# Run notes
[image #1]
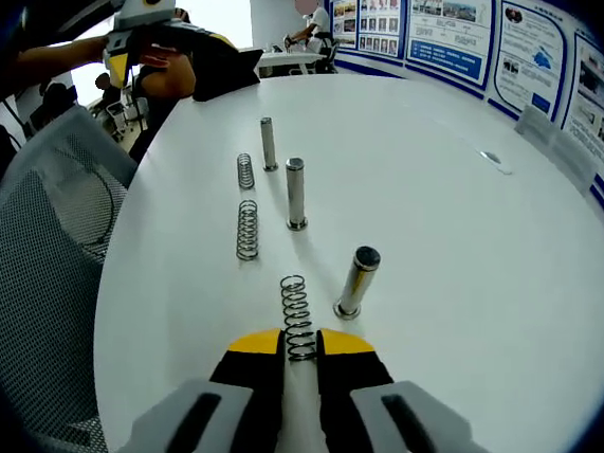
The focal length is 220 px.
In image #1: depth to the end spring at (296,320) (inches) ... 5
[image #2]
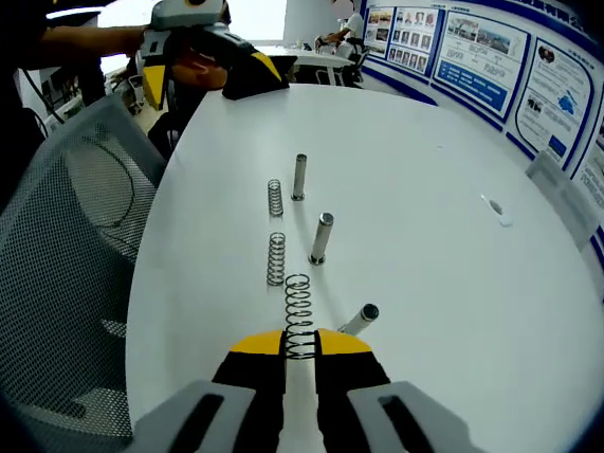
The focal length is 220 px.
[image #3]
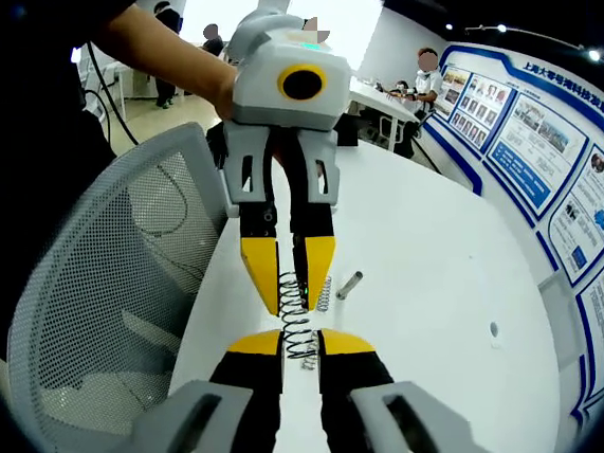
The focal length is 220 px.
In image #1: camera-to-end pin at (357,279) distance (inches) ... 4
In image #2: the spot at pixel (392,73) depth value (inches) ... 107
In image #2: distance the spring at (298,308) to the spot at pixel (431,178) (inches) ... 13
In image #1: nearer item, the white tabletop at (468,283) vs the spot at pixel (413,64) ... white tabletop at (468,283)
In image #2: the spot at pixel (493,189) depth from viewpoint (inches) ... 15
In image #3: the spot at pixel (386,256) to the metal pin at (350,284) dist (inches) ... 6
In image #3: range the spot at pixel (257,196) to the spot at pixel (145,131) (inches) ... 104
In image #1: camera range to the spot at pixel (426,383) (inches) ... 4
